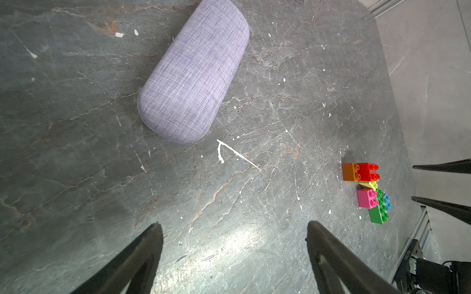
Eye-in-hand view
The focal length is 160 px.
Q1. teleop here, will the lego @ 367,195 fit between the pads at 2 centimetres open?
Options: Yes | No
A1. No

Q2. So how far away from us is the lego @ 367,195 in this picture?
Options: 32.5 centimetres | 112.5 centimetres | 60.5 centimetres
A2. 32.5 centimetres

